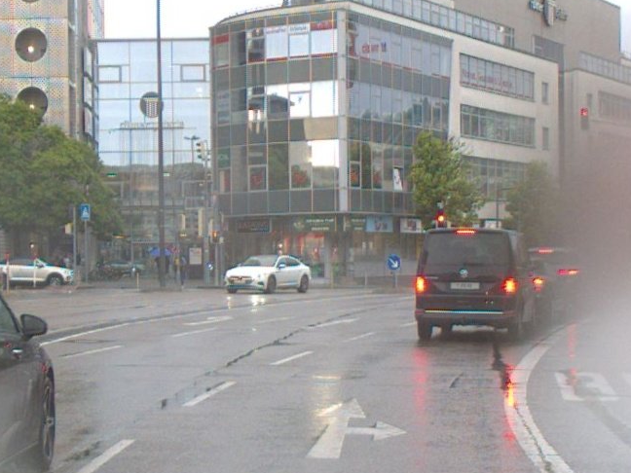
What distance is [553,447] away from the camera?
470 inches

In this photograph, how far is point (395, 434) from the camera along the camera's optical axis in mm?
12649

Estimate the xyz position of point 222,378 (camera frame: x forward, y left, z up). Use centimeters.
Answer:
(1786, 106, -153)

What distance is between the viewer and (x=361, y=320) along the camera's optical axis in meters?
31.2

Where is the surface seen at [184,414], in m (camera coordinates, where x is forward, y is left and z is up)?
(13.87, 1.16, -1.50)

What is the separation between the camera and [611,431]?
13010 mm

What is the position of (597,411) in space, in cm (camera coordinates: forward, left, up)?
(1481, -261, -155)

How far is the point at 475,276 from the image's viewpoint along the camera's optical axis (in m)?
27.9

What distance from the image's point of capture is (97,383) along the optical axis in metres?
16.9

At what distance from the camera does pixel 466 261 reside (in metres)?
28.0

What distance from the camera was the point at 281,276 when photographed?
60623 mm

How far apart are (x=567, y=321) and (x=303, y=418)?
1794cm

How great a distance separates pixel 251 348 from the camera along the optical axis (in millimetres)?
22654
